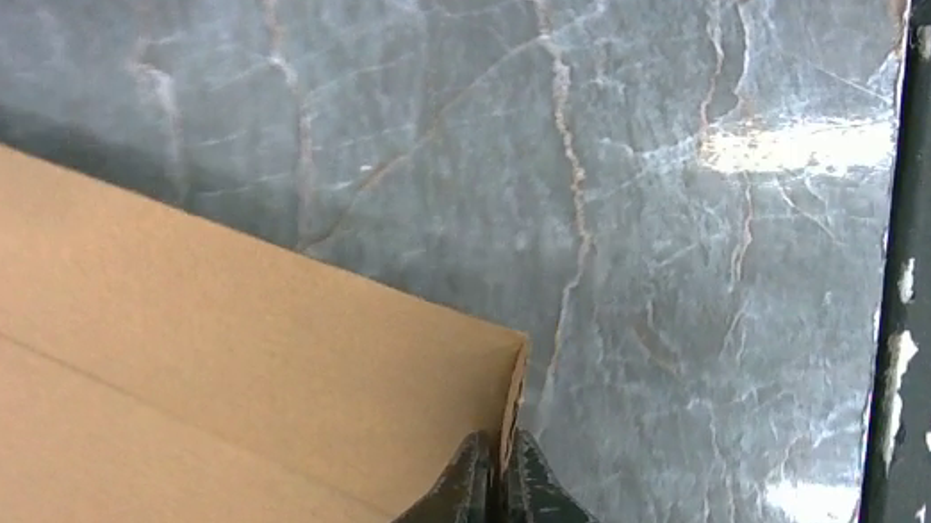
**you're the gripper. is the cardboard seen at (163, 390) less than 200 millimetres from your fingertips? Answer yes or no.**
yes

